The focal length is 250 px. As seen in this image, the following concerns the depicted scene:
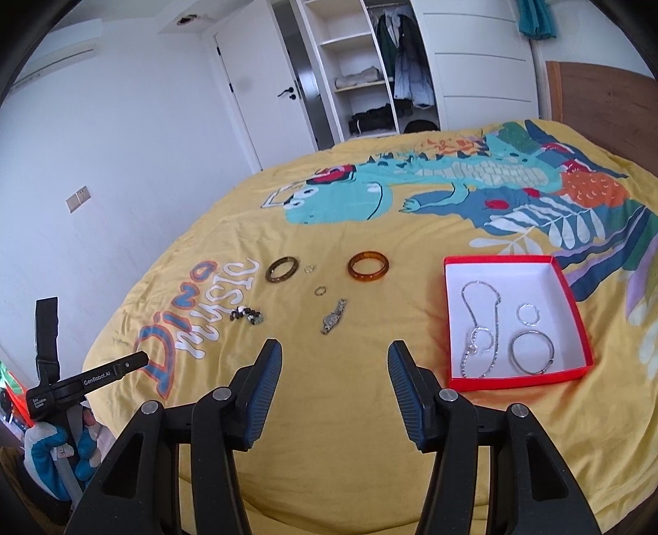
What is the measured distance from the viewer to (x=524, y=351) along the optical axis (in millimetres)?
260

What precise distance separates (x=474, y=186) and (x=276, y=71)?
1.823 m

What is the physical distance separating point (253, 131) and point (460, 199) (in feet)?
7.326

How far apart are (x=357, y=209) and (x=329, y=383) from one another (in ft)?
1.513

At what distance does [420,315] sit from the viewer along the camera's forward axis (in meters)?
0.354

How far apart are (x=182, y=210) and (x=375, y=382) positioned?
1928mm

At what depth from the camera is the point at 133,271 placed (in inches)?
49.69

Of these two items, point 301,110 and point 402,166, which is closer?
point 402,166

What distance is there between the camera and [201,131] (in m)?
1.713

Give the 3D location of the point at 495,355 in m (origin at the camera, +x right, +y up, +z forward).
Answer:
(0.209, -0.096, 0.273)

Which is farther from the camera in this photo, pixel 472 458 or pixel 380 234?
pixel 380 234

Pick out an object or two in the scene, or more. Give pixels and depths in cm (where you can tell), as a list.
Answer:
- open wardrobe [370, 70]: 130.5 cm
- dark brown bangle [282, 270]
- door [255, 91]: 168.0 cm
- silver watch [334, 317]: 40.0 cm
- wooden headboard [596, 95]
- amber bangle [368, 266]

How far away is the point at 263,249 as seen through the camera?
2.019 ft

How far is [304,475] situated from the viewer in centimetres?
22.4

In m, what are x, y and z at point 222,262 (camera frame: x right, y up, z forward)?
(-0.296, 0.051, 0.626)

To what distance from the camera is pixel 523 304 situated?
1.012 ft

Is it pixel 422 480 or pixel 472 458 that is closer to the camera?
pixel 472 458

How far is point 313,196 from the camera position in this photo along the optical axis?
0.784 meters
